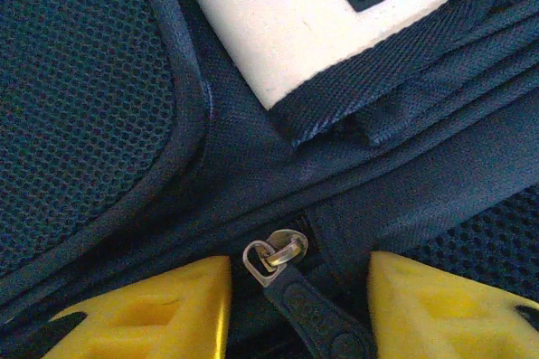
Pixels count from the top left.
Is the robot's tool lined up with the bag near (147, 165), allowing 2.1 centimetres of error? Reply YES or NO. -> NO
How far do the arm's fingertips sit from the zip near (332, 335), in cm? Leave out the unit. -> 1.8
